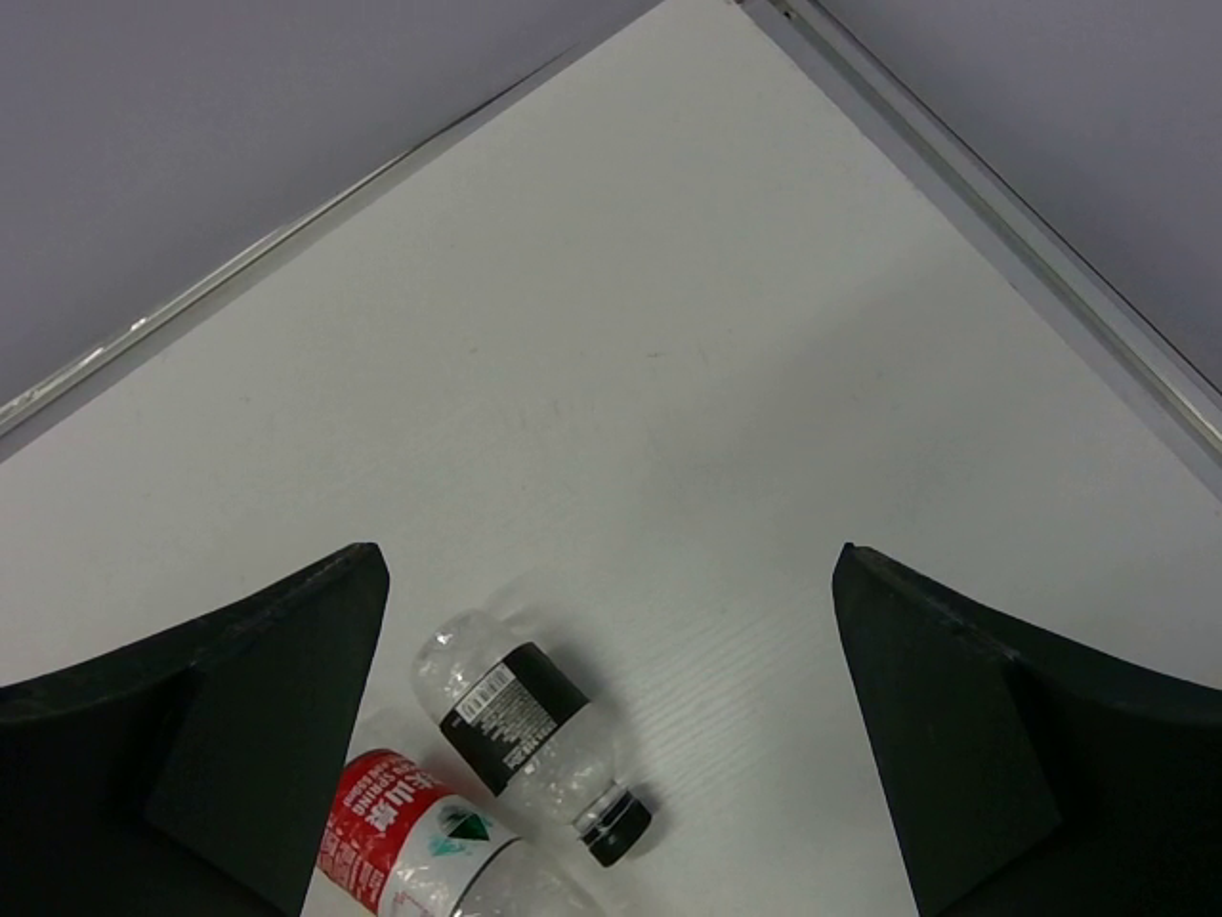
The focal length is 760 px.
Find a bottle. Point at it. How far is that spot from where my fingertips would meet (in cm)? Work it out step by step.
Where the fingertips would meet: at (604, 561), depth ≈ 14.9 cm
Bottle: at (506, 707), depth ≈ 34.4 cm
Ahead = object depth − fingertip depth = 34.4 − 14.9 = 19.5 cm
Right of the fingertips ≈ -4.5 cm
Down from the fingertips ≈ 9.5 cm
Total distance = √(ahead² + right² + down²) = √(19.5² + (-4.5)² + 9.5²) = 22.2 cm
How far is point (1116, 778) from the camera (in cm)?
6.4
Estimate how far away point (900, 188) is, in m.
0.43
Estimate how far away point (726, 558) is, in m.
0.39
